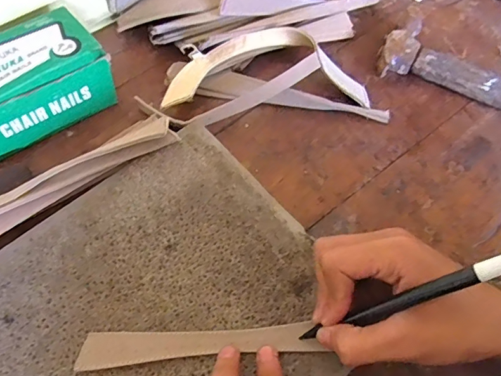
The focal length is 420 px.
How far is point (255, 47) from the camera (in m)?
0.351
